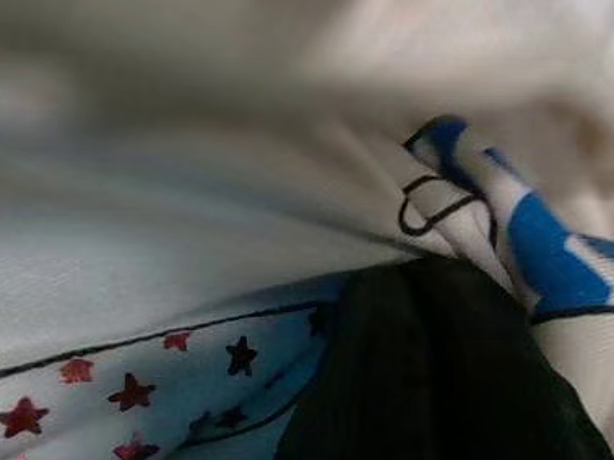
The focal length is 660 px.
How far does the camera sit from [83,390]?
8.1cm

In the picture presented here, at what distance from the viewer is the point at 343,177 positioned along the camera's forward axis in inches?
3.56

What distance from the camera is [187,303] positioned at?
8.5 cm

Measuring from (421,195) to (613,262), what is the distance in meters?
0.027

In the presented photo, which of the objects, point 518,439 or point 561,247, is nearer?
point 518,439

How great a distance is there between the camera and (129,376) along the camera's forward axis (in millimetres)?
83

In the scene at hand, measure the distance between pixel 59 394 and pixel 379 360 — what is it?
3.9 centimetres

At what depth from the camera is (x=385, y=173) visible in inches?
3.61

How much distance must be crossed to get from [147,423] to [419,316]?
36 millimetres

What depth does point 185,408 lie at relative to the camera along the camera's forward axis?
85mm

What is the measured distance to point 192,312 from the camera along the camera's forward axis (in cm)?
8.6

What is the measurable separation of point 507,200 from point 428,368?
32 mm

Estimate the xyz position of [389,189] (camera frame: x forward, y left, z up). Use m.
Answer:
(0.091, -0.011, 0.006)

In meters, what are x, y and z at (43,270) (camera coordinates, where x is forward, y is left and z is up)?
(0.079, 0.030, -0.005)

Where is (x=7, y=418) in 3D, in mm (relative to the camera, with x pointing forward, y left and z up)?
(78, 34, -21)

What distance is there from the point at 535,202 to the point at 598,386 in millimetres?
26

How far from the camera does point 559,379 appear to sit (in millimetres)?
72

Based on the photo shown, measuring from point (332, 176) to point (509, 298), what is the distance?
0.029 m

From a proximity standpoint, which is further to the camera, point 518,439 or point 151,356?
point 151,356

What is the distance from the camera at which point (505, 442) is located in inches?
2.38
